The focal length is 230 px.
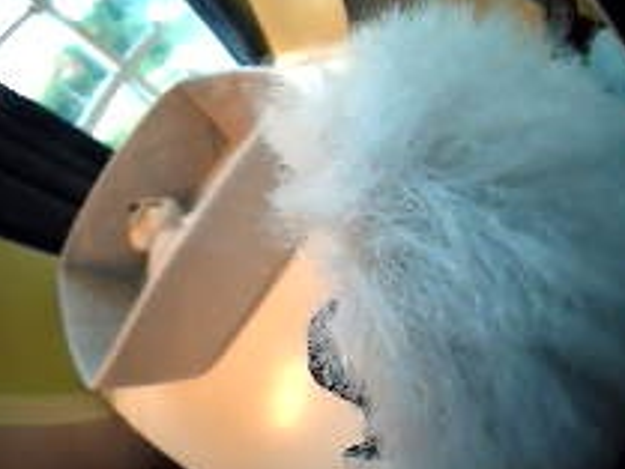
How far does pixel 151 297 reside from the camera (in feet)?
0.530

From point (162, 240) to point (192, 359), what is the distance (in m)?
0.181

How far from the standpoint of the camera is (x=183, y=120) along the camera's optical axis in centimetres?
34.0

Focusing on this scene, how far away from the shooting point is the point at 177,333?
8.18 inches

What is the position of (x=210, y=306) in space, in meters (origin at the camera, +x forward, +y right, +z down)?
(0.233, -0.107, 0.082)

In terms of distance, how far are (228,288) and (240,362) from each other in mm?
127

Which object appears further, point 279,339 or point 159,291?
point 279,339

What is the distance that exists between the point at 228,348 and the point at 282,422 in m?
0.127

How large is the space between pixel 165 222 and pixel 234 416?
0.310 meters

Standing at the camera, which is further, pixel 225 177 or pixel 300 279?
pixel 300 279

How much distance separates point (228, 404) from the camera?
0.881 ft

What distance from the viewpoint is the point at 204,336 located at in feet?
0.813

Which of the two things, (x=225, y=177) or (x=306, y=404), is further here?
(x=306, y=404)

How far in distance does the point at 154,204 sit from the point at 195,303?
0.205 metres

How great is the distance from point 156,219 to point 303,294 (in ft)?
0.812

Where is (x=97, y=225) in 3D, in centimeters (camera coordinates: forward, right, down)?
(26.3, -33.7, -1.0)

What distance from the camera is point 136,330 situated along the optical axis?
160 millimetres

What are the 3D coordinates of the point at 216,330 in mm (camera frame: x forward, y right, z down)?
(261, -112, 123)

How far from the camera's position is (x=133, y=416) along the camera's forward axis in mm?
283

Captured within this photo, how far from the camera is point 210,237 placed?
0.633 ft

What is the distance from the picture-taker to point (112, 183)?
26.9 cm
